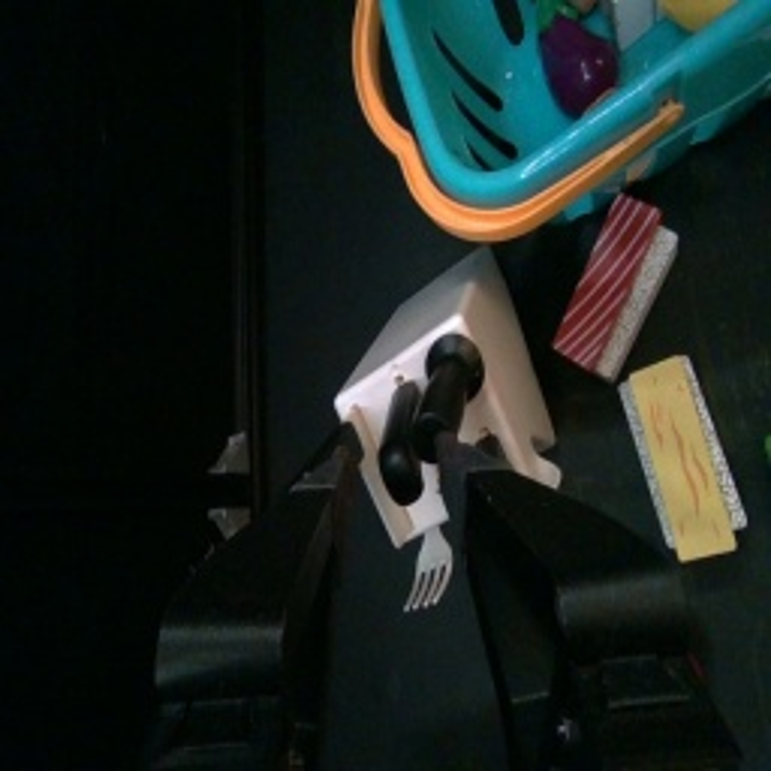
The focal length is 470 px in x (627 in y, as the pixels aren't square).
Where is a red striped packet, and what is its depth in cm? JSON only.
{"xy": [627, 278], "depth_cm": 26.0}
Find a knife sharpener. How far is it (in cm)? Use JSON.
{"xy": [447, 408], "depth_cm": 16.2}
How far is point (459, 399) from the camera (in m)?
0.171
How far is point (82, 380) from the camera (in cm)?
31.2
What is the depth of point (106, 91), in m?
0.353
